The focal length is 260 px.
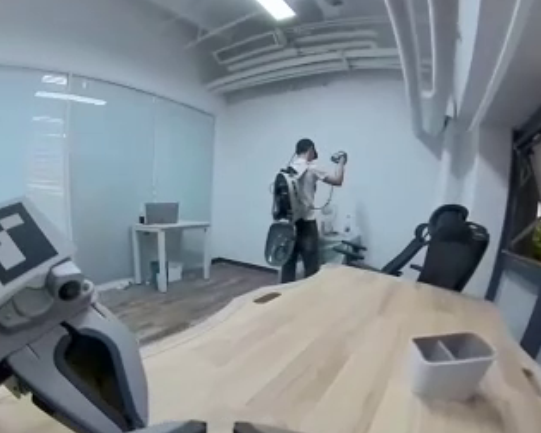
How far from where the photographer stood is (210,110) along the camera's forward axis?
13.545 feet

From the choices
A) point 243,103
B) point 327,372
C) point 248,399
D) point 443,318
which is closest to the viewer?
point 248,399

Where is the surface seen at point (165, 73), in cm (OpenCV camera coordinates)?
(-131.9, -202.4, 332.5)

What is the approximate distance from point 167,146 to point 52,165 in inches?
62.28

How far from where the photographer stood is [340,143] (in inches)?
140.41

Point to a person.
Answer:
(299, 224)

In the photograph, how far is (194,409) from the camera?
0.249 m

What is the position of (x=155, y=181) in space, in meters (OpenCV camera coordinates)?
(-1.530, -0.535, 3.372)

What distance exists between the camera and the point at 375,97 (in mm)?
3383

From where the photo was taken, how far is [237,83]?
3854 millimetres

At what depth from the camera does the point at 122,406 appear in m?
0.125

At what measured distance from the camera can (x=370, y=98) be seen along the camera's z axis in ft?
11.198

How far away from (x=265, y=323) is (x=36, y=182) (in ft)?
9.389

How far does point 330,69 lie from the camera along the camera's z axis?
335.7cm

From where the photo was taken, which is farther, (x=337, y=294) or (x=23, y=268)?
(x=337, y=294)

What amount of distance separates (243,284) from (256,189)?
58.77 inches

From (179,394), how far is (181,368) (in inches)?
2.43

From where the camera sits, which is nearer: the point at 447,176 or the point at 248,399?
the point at 248,399

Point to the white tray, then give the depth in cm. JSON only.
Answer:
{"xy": [450, 365], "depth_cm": 31.4}
